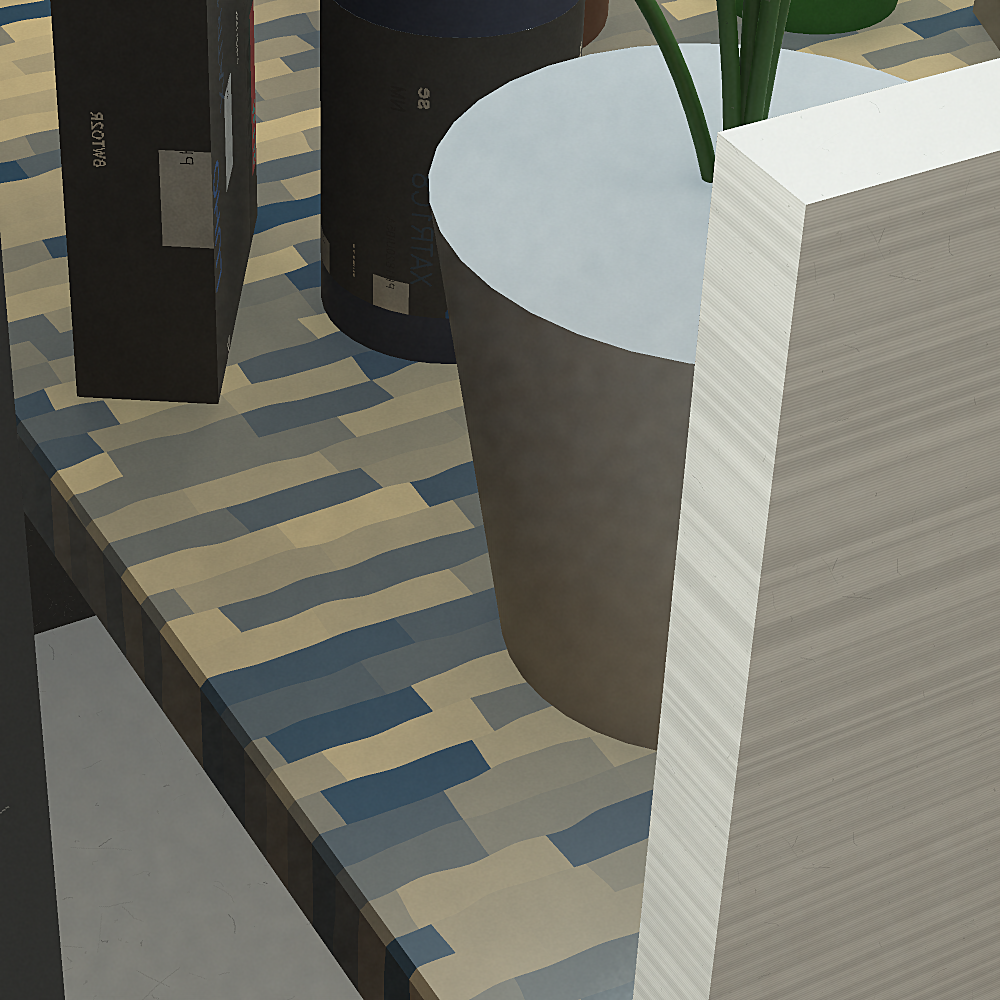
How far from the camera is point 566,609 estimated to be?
615mm

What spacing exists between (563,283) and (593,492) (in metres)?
0.046

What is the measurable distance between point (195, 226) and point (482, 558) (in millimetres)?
112

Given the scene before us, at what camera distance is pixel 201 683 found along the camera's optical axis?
2.129 ft

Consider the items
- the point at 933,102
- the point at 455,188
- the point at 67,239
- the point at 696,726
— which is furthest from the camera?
the point at 67,239

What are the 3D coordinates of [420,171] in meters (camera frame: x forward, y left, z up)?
(0.719, 0.021, 0.086)

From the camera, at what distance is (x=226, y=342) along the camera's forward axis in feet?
2.449

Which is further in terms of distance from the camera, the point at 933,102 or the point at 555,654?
the point at 555,654

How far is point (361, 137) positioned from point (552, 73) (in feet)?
0.323

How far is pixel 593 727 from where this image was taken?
638mm

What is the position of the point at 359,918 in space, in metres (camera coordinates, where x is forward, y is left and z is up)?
(0.595, 0.030, -0.090)

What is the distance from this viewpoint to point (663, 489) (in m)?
0.572

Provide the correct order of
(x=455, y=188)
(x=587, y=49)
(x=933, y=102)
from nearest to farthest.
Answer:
(x=933, y=102) → (x=455, y=188) → (x=587, y=49)

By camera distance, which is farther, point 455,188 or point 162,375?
point 162,375

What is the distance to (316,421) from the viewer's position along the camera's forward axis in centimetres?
73.2

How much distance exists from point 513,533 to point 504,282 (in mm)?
72

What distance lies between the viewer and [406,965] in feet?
1.903

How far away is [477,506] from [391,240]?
80 millimetres

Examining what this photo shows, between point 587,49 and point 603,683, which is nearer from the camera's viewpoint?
point 603,683

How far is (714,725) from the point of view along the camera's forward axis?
40.4 centimetres

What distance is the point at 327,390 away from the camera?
2.438 ft

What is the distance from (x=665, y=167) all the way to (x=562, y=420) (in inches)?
2.71

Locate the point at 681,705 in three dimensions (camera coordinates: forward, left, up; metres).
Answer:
(0.411, -0.027, -0.031)
